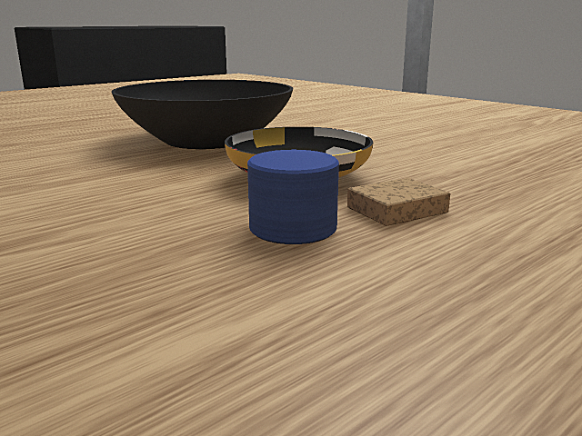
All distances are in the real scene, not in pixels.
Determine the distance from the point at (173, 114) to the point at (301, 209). 22 cm
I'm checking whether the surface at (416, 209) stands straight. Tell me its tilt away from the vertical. 0 deg
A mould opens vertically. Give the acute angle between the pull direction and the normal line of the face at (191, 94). 56 deg
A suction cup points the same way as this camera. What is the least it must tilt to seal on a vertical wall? 20 deg
